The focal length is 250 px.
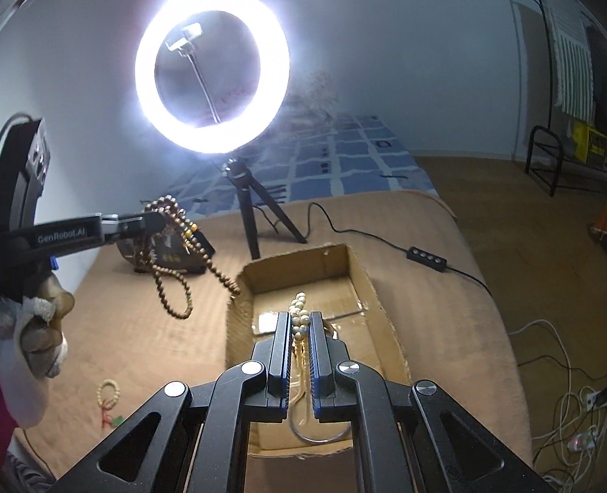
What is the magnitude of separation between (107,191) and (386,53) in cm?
155.3

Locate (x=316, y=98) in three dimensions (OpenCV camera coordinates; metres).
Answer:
(0.056, -0.616, 0.911)

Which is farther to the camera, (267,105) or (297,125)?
(297,125)

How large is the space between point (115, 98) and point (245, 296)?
3.039 ft

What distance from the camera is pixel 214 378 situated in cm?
28.2

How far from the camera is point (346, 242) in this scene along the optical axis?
1.469 feet

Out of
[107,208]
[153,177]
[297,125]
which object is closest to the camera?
[107,208]

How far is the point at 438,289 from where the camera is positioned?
0.327m

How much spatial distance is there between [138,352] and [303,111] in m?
1.031

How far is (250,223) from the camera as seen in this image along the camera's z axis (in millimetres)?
396

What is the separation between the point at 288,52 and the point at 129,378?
0.506 m

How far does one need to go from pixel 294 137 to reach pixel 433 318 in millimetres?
981

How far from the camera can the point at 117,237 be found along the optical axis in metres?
0.140

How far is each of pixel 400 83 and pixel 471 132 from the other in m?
0.609

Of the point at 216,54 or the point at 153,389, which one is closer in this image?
the point at 216,54

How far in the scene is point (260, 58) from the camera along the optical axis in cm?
23.0

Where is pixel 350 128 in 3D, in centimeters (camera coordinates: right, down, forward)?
(23.1, -58.6, 112.3)

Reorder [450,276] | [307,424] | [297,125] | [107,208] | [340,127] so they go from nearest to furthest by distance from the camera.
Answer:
[307,424]
[450,276]
[107,208]
[297,125]
[340,127]

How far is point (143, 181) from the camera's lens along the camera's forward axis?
0.832 m

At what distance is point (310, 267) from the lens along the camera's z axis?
14.49 inches

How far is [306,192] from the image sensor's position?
64.3 centimetres

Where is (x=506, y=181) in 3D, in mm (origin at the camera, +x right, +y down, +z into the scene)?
(1252, -416, 1127)

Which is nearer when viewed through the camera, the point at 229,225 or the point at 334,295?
the point at 334,295
